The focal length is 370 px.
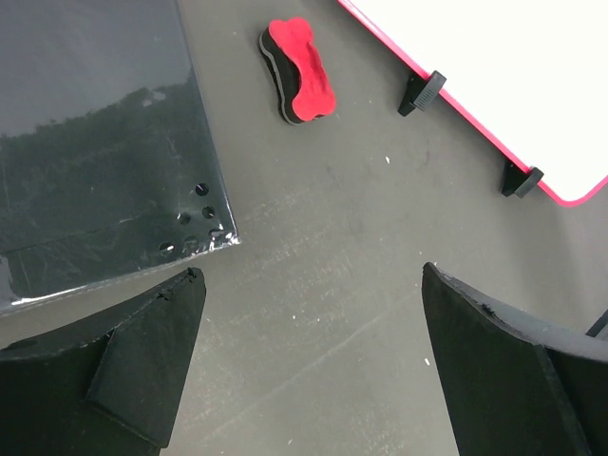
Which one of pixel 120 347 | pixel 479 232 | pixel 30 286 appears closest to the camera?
pixel 120 347

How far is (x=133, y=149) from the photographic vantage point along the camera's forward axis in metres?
0.225

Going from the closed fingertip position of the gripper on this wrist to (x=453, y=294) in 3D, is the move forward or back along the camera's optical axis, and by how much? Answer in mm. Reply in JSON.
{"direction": "back", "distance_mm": 31}

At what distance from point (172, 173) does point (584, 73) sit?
0.364 meters

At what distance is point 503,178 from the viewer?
0.397m

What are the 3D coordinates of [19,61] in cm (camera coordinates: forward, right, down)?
(20.4, -16.1, -9.3)

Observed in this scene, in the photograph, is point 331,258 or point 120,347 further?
point 331,258

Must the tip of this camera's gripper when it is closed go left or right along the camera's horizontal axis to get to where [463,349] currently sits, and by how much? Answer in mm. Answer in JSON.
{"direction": "right", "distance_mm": 44}

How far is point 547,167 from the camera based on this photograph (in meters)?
0.370

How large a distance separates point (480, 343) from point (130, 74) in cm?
23.7

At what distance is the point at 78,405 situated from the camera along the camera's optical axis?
0.070 meters

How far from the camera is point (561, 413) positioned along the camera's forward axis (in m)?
0.064

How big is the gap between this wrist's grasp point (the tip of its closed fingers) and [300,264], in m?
0.140

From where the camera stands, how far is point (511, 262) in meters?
0.399

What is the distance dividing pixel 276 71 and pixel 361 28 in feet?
0.325

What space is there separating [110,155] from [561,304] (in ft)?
1.615

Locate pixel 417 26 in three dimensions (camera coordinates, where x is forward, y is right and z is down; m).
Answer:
(0.296, 0.087, -0.163)

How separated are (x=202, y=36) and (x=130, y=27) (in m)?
0.051

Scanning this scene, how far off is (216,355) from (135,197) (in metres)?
0.120

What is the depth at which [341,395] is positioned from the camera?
0.988 feet

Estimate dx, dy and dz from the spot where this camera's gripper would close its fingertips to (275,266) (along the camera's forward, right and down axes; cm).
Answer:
(13.0, -2.6, 0.9)

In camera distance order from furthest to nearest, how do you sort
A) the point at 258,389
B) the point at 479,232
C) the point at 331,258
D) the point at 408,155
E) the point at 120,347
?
the point at 479,232 > the point at 408,155 > the point at 331,258 > the point at 258,389 > the point at 120,347

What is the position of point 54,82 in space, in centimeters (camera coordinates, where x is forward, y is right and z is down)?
(21.0, -14.6, -8.4)

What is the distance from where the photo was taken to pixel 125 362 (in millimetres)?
87

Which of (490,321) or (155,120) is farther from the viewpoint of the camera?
(155,120)

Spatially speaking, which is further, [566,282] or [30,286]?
[566,282]

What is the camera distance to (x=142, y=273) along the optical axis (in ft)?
0.736
